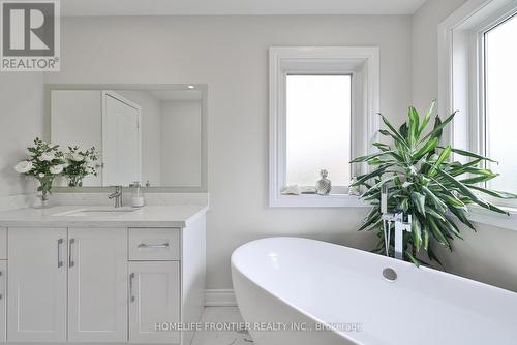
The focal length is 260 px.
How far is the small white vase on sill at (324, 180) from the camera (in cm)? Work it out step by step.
Endpoints: (323, 169), (323, 195)
True size ≈ 21.7 cm
Size in pixels = 195 − 169 = 26 px
Depth = focal length × true size ÷ size in pixels = 260 × 21.7 ÷ 26 = 217.0 cm
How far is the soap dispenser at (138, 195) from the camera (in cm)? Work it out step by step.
Endpoints: (137, 181), (137, 207)
True size ≈ 20.5 cm
Size in pixels = 207 − 181 = 26 px
Depth = focal length × true size ÷ size in pixels = 260 × 20.5 ÷ 26 = 205.0 cm
